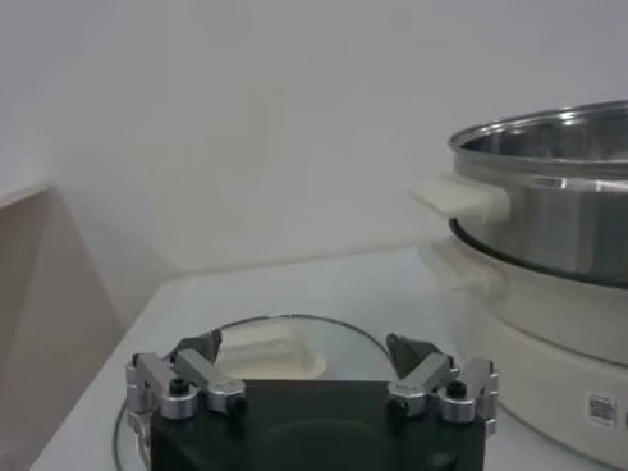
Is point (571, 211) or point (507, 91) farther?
point (507, 91)

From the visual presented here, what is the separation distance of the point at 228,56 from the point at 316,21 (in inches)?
5.63

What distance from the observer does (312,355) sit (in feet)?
1.367

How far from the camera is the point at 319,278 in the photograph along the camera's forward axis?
65.0 centimetres

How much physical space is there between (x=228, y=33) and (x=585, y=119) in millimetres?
484

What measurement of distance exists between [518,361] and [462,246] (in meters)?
0.096

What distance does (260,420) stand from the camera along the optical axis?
14.1cm

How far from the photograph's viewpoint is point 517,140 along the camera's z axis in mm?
433

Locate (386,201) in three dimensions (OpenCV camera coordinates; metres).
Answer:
(0.119, -0.056, 0.704)

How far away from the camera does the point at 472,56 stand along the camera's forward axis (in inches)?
25.20

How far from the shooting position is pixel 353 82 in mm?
652

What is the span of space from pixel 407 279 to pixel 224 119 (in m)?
0.375

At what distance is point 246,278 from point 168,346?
194 mm

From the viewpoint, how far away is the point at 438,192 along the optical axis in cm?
32.1

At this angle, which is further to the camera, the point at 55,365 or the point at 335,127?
the point at 55,365

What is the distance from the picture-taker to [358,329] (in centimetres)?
50.2

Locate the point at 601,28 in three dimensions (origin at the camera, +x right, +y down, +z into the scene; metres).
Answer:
(0.406, -0.291, 0.615)

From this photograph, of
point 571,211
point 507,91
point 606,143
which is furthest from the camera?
point 507,91

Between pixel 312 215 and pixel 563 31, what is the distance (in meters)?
0.450

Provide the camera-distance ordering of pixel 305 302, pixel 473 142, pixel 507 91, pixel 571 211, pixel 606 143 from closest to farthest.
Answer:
pixel 571 211
pixel 473 142
pixel 606 143
pixel 305 302
pixel 507 91

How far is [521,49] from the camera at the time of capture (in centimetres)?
62.3

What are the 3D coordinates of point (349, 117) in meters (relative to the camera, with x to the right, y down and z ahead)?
(0.055, -0.185, 0.666)

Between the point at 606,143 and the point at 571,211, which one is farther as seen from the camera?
the point at 606,143
